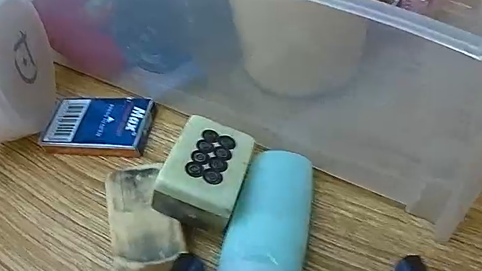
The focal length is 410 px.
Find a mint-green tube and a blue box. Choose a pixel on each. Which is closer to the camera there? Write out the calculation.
Mint-green tube: at (264, 253), depth ≈ 11.8 cm
Blue box: at (101, 123), depth ≈ 15.8 cm
Comparison: 11.8 < 15.8
Closer: mint-green tube
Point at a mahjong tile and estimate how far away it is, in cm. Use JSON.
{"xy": [204, 167], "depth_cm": 12.7}
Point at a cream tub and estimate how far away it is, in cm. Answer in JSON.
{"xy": [302, 37], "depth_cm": 10.3}
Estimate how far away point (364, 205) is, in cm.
14.6
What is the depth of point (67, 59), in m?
0.181
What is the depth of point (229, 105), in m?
0.147
